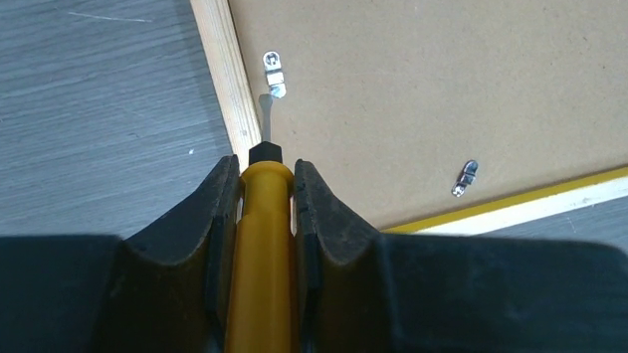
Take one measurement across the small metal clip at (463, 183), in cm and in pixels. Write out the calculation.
Real span ≈ 2.3 cm
Edge pixels: (457, 196), (474, 161)
Apparent span = √((474 - 457)² + (196 - 161)²) = 39 px
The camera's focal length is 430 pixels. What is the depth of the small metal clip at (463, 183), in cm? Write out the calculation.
Distance from the camera = focal length · real span / apparent span = 430 · 2.3 / 39 = 25.4 cm
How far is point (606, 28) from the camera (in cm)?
22.0
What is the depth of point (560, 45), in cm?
22.1
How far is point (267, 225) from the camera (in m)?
0.11
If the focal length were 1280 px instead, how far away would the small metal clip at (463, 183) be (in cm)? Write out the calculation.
Distance from the camera = focal length · real span / apparent span = 1280 · 2.3 / 39 = 75.5 cm
